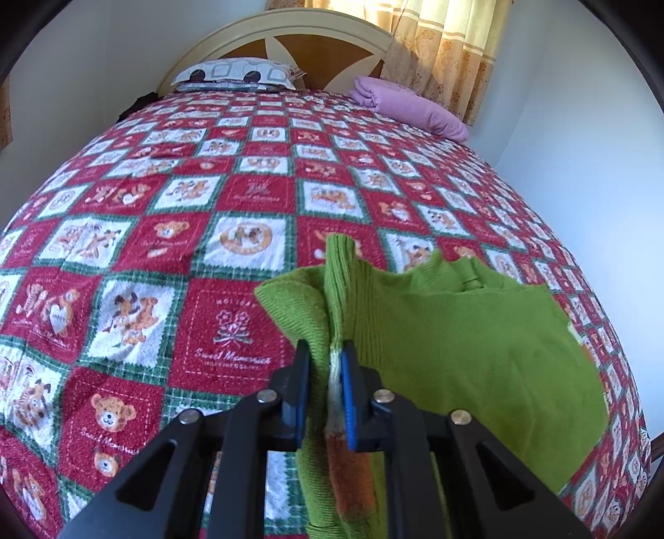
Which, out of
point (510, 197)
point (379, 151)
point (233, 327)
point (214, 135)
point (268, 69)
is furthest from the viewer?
point (268, 69)

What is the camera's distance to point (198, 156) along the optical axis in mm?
340

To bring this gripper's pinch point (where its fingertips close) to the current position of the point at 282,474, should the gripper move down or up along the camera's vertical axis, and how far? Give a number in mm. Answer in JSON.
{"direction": "down", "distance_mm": 81}

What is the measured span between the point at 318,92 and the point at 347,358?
1.44m

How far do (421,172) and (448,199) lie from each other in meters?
0.11

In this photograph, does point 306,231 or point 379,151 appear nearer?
point 306,231

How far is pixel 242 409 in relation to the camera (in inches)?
2.68

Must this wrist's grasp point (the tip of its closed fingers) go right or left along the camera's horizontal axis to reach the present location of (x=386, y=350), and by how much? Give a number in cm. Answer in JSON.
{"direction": "right", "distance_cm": 4.4}

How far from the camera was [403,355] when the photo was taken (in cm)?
17.2

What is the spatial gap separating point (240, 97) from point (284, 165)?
2.309ft

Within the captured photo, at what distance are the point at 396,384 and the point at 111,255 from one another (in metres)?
0.28

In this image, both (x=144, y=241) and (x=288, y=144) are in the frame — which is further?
(x=288, y=144)

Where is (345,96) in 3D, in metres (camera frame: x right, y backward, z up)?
(0.115, -1.143, 1.039)

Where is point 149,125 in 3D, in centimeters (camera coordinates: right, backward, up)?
(-45.3, -44.4, 40.6)

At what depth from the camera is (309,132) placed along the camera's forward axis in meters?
0.51

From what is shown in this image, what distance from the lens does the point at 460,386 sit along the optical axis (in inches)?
6.48

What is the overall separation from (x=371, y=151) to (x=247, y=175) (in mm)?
314

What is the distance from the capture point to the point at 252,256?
21.5cm

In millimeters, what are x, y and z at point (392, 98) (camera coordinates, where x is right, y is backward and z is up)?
(295, -858, 792)

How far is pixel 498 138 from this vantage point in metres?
1.46

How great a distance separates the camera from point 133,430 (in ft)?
0.35

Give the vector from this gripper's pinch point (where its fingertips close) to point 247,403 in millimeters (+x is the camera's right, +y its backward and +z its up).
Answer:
(-24, 60, -3)

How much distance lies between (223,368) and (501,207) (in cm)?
70.0

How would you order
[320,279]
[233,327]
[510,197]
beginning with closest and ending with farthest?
[320,279] → [233,327] → [510,197]

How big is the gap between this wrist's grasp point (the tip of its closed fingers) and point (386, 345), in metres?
0.06

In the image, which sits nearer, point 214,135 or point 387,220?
point 387,220

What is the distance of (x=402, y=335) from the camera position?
0.599 ft
